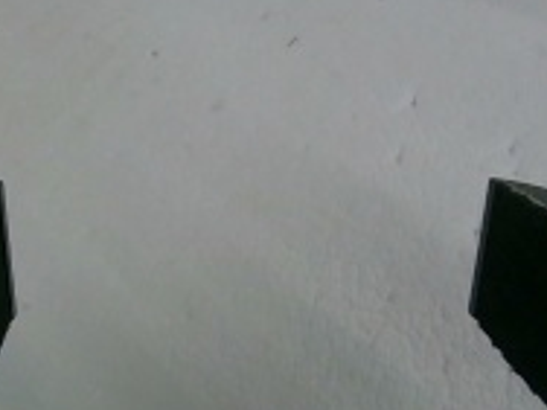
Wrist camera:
**In the actual world, the surface at 240,306 is how far from the surface at 327,321? Tell me briefly.**
Around 2.1 cm.

**Can you tell how much farther the camera is from the surface at 10,50 than from the surface at 13,234? Tell me briefly.**
3.6 cm farther.

**Kindly provide the distance between the surface at 493,149 and the surface at 13,234. Tell me briefly.**
Roughly 13.3 cm.

**Report the depth value at the surface at 260,114. Tell me briefly.**
About 18.7 cm.

**how far away is the surface at 327,321 from the camera in this shot
Tell me briefly.**
15.5 cm from the camera.

**Give the depth of the surface at 240,306 relative to the camera. Answer in a sentence.**
It's roughly 15.8 cm from the lens.

**How far is the surface at 493,149 from where the picture was taken? Answer in a sentence.**
The surface at 493,149 sits about 17.5 cm away.

